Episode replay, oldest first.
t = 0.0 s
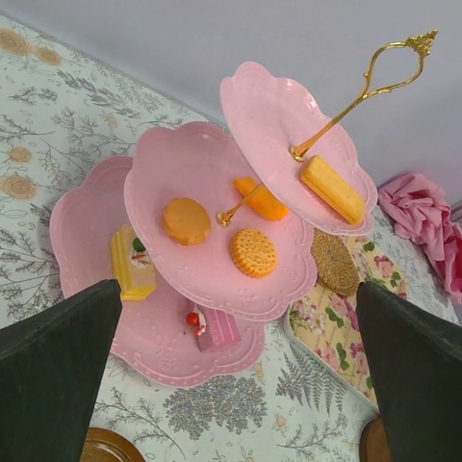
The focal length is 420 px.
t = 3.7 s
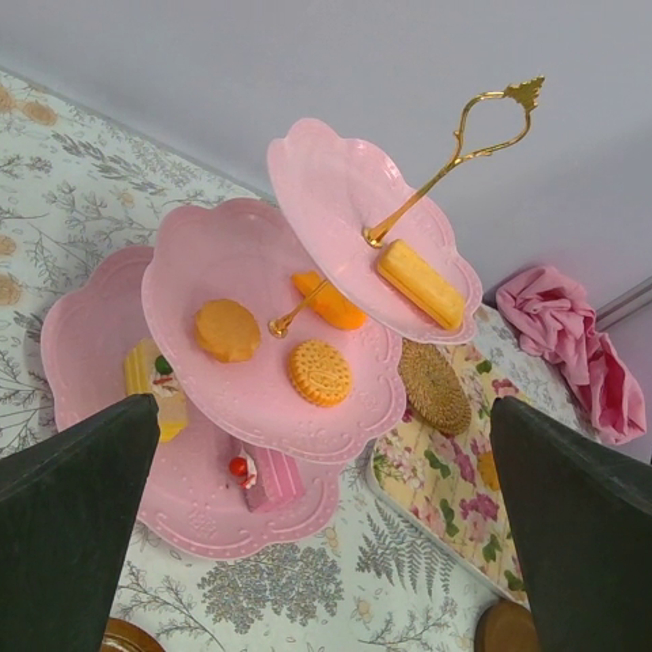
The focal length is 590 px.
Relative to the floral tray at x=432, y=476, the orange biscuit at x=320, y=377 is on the left in the image.
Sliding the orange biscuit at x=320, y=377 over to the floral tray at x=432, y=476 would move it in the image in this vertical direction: down.
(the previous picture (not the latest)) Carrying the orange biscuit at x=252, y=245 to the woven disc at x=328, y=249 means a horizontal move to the right in the frame.
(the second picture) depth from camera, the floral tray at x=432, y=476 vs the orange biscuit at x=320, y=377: farther
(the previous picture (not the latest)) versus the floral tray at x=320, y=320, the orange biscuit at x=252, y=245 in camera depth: closer
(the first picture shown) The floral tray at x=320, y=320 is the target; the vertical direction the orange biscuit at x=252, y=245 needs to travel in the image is down.
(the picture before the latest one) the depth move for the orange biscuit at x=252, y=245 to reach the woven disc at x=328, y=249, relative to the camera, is farther
